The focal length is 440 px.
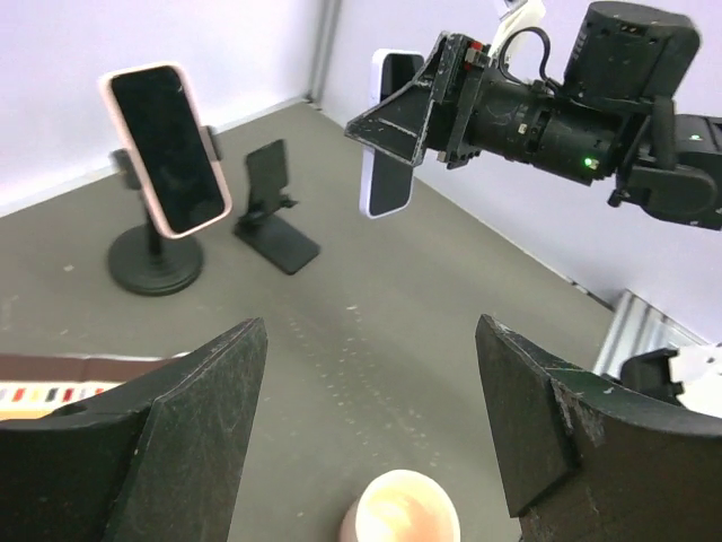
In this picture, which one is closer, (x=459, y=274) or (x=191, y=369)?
(x=191, y=369)

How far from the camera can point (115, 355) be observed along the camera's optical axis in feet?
1.549

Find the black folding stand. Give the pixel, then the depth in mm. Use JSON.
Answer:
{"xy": [274, 219], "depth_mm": 654}

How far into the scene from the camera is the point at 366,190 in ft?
1.335

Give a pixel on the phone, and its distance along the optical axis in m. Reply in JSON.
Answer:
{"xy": [385, 186], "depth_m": 0.421}

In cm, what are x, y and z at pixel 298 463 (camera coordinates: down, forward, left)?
(19.7, 45.1, 7.0)

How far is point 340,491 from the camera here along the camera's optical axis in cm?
44.5

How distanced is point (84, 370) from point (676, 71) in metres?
0.569

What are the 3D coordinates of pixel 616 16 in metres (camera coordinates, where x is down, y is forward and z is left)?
(-0.158, 0.269, -0.154)

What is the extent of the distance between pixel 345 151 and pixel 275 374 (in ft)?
1.540

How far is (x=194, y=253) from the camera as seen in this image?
0.567 meters

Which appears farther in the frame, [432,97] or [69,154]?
[69,154]

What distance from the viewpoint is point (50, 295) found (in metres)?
0.497

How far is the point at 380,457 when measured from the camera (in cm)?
47.7

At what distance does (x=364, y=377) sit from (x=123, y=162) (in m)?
0.343

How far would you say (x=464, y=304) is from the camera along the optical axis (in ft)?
2.143

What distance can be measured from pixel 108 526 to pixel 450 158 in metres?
0.339

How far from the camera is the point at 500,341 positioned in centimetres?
12.0

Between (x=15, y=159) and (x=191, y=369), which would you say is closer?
(x=191, y=369)
